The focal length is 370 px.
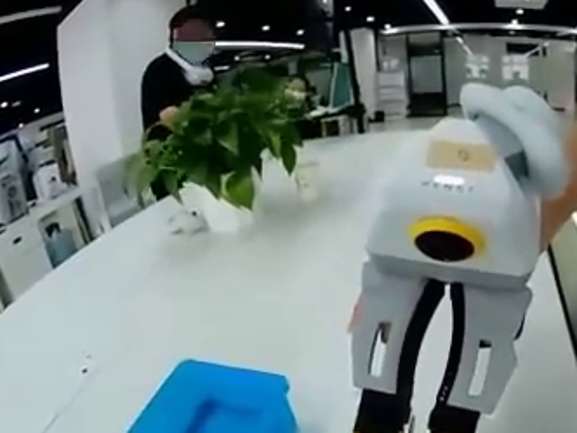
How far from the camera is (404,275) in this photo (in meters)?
0.168

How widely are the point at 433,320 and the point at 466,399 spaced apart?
0.260m

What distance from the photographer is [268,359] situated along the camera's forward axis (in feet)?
1.257

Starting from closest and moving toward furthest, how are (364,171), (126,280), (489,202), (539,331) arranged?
(489,202)
(539,331)
(126,280)
(364,171)

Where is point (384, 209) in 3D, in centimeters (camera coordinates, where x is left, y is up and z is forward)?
(-3.5, 0.3, 13.2)

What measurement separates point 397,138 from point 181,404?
1503mm

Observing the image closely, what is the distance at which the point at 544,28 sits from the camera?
4.388 metres

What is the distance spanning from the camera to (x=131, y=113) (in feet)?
9.837

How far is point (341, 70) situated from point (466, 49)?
4.709 metres

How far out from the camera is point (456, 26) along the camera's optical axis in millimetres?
5114

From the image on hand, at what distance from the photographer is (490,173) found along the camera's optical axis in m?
0.113

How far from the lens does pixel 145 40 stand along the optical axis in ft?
9.965

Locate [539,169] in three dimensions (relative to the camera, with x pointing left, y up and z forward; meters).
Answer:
(-0.093, 0.022, 0.116)

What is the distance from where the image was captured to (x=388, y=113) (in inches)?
238.01

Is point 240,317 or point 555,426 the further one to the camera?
point 240,317

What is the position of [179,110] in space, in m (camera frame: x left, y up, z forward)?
(0.259, 0.242, 0.795)

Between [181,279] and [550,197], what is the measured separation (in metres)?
0.606

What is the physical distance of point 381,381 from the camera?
0.151m

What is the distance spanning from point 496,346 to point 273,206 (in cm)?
79.9

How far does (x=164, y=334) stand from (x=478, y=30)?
6.381 metres

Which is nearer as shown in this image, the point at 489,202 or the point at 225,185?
the point at 489,202

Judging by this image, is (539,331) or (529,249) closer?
(529,249)

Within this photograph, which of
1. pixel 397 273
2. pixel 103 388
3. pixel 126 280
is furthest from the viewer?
pixel 126 280
